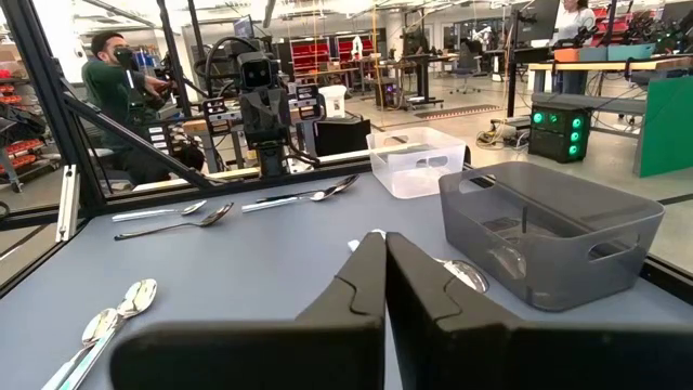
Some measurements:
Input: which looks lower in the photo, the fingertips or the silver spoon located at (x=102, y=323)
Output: the silver spoon located at (x=102, y=323)
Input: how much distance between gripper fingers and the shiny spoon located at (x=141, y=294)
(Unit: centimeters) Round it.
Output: 40 centimeters
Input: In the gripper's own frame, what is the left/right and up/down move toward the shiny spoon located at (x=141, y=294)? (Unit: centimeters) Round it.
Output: left by 25 centimeters, down by 19 centimeters
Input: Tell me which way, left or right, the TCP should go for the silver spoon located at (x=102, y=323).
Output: left
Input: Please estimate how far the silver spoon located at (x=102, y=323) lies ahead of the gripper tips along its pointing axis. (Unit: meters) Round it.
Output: 0.20 meters
